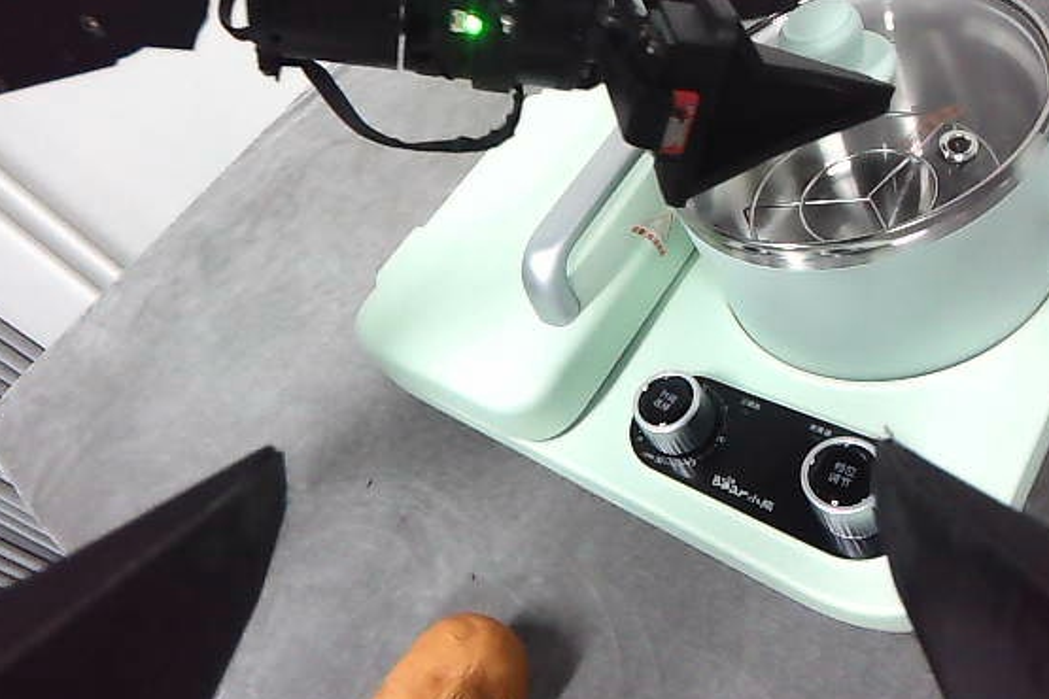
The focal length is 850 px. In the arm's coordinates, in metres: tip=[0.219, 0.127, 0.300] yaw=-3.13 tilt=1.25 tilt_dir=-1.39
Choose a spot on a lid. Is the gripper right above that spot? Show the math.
Lid: at (968, 57)
Going straight down, the gripper lands: below the picture
Offset right in the picture ~ 0.113 m
Offset up in the picture ~ 0.246 m
Picture right, in the arm's axes = (cos(yaw), sin(yaw)) = (cos(-3.13), sin(-3.13)) = (-1.000, -0.012)
Picture up, in the arm's axes = (-sin(yaw), cos(yaw)) = (0.012, -1.000)
Move = offset right * picture right + offset up * picture up = 0.113 * (-1.000, -0.012) + 0.246 * (0.012, -1.000) = (-0.110, -0.247) m
Goal = tip + move = (0.219, 0.127) + (-0.110, -0.247) = (0.109, -0.120) m
Length of the move = sqrt((-0.110)**2 + (-0.247)**2) = 0.270 m
Lined up (within 0.02 m)? 0.270 >= 0.02, so no
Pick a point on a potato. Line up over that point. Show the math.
Potato: at (464, 671)
Going straight down, the gripper lands: below the picture
Offset right in the picture ~ -0.165 m
Offset up in the picture ~ 0.087 m
Picture right, in the arm's axes = (cos(yaw), sin(yaw)) = (cos(-3.13), sin(-3.13)) = (-1.000, -0.012)
Picture up, in the arm's axes = (-sin(yaw), cos(yaw)) = (0.012, -1.000)
Move = offset right * picture right + offset up * picture up = -0.165 * (-1.000, -0.012) + 0.087 * (0.012, -1.000) = (0.166, -0.085) m
Goal = tip + move = (0.219, 0.127) + (0.166, -0.085) = (0.385, 0.042) m
Length of the move = sqrt(0.166**2 + (-0.085)**2) = 0.186 m
Lined up already (within 0.02 m)? 0.186 >= 0.02, so no
